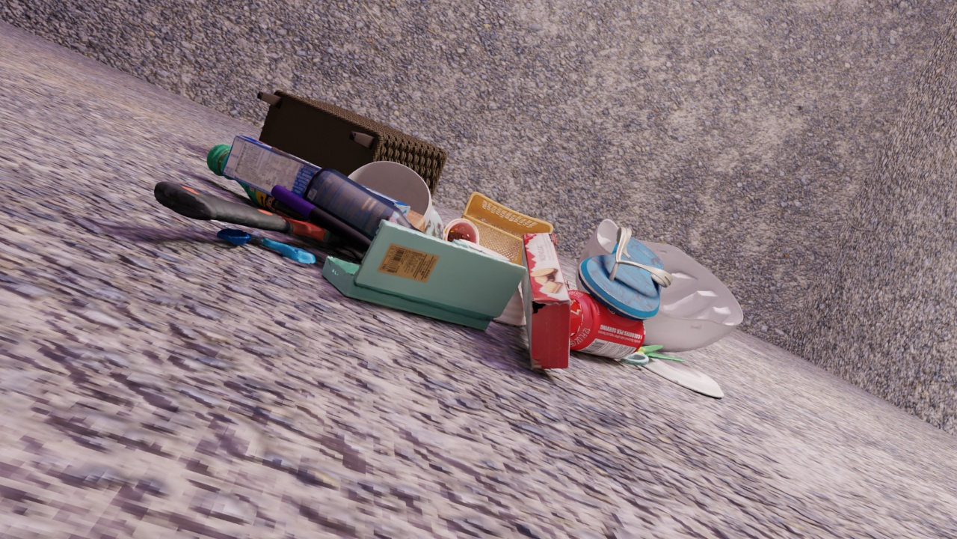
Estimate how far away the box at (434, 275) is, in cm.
70.9
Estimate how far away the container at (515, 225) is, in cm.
141.2
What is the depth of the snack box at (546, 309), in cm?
78.4
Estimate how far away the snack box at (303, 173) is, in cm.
83.0
